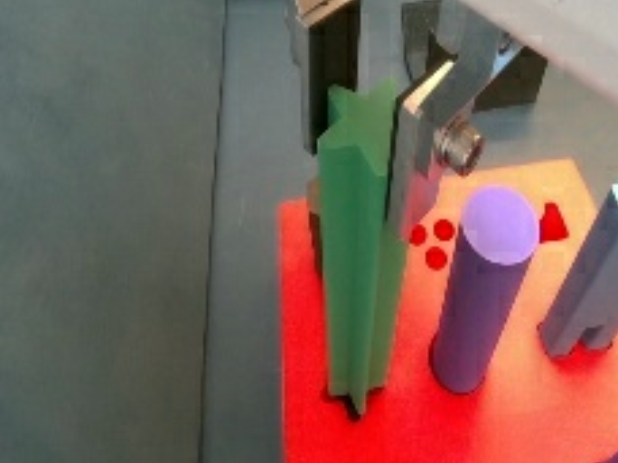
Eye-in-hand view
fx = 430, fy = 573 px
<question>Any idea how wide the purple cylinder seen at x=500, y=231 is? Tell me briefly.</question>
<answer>Just about 2.8 cm.</answer>
